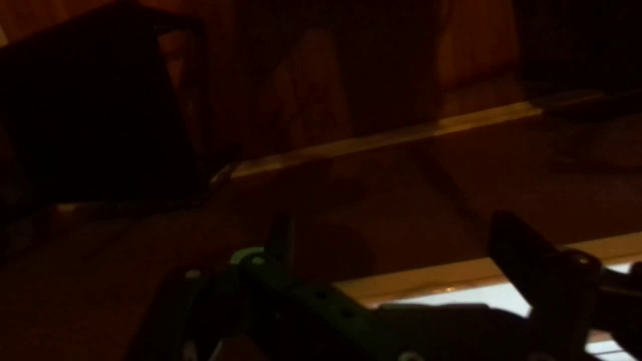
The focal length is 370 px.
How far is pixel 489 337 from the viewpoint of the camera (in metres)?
0.087

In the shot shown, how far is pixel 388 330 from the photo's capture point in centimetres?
7.8

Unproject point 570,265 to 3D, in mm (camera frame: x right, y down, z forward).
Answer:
(77, 26, 114)

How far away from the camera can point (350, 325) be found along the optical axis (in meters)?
0.082

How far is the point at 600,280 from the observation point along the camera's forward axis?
0.362 ft

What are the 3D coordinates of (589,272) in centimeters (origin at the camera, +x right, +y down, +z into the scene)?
(8.0, 2.7, 11.1)

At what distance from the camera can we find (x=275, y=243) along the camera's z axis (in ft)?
0.434

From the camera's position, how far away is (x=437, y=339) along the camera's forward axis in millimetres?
86

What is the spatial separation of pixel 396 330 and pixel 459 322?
2.2 cm

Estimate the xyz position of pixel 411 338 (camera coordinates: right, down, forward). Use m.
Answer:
(0.019, 0.033, 0.077)

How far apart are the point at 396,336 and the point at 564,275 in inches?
2.49

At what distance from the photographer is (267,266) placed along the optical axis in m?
0.115

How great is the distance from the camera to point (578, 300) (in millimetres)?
90

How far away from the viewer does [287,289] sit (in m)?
0.098
